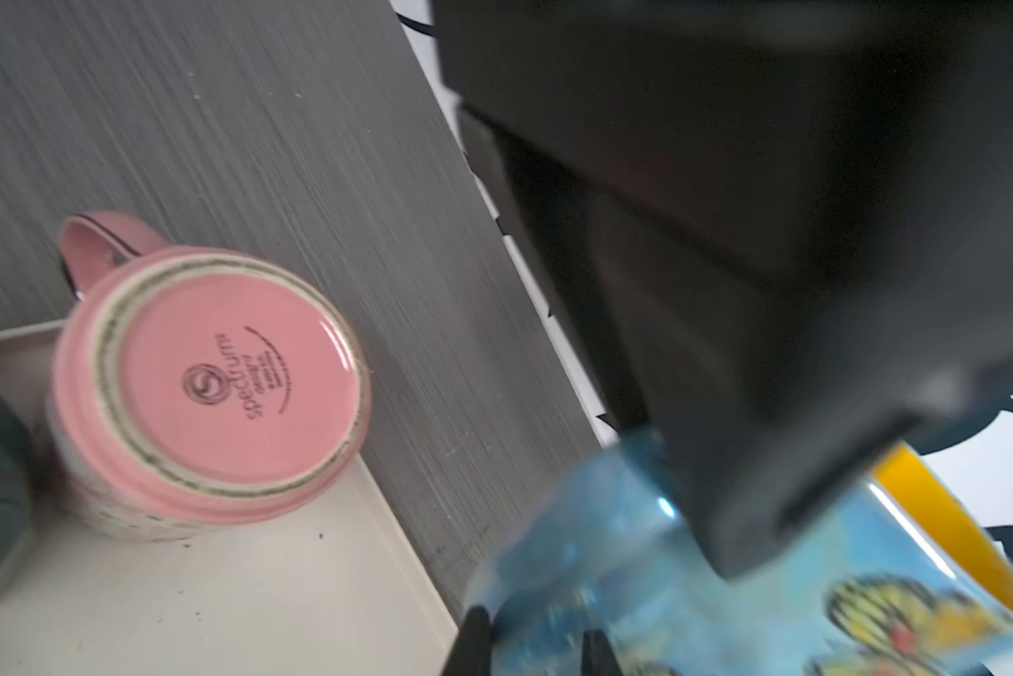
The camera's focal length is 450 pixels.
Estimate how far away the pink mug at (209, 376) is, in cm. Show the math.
Actual size: about 8.3 cm
Edge pixels: (200, 531), (218, 249)
Size in pixels = sqrt((218 - 200)^2 + (531 - 249)^2) = 283 px
Distance = focal length * actual size / size in pixels = 450 * 8.3 / 283 = 13.2 cm
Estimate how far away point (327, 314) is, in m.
0.169
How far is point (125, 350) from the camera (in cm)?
12.3
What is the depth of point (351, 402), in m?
0.169
